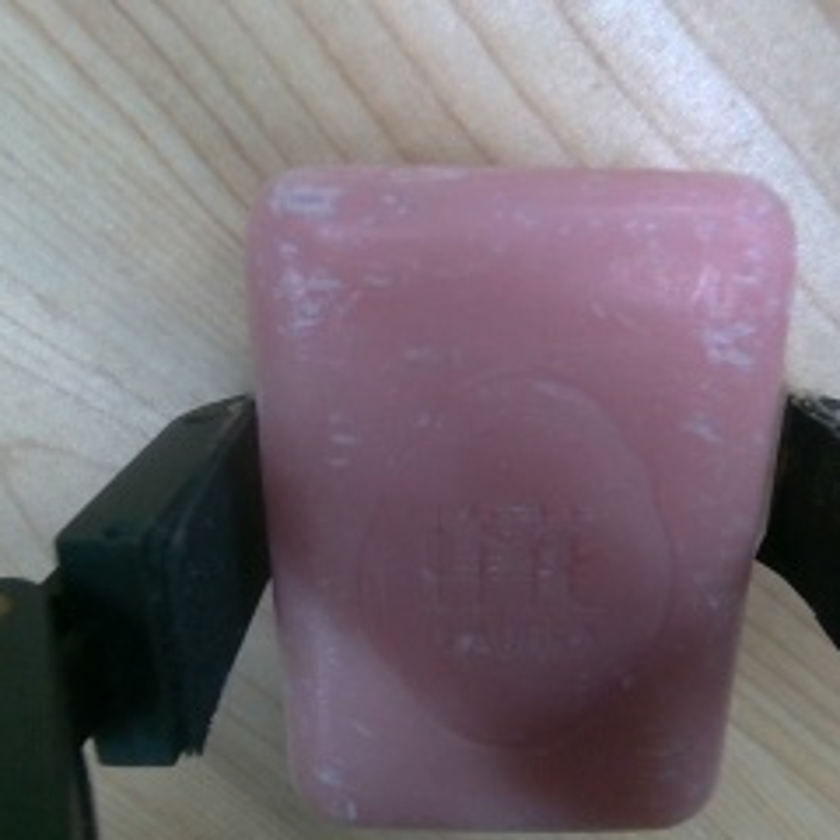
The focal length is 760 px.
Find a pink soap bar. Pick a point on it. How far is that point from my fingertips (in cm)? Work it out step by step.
Where the fingertips would meet: at (541, 463), depth: about 11.2 cm
Pink soap bar: at (523, 323), depth: about 6.0 cm
Forward = object depth - fingertip depth = 6.0 - 11.2 = -5.2 cm
Right of the fingertips: about -0.6 cm
Down from the fingertips: about -1.4 cm
Total distance = sqrt(forward^2 + right^2 + down^2) = sqrt((-5.2)^2 + (-0.6)^2 + (-1.4)^2) = 5.4 cm
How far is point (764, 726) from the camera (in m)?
0.116
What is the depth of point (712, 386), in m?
0.061
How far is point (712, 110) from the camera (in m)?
0.086
